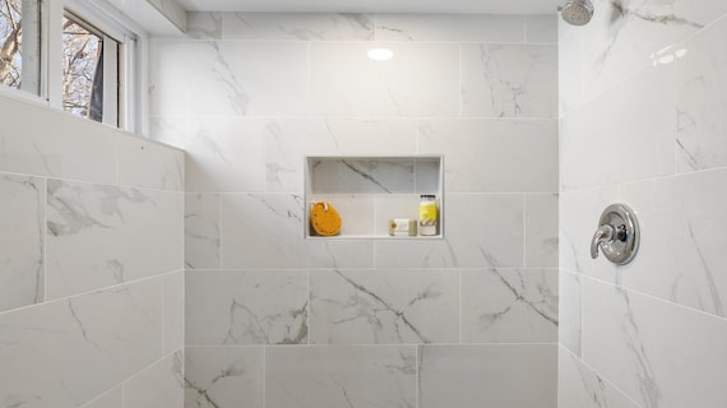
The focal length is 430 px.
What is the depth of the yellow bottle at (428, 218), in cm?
173.8
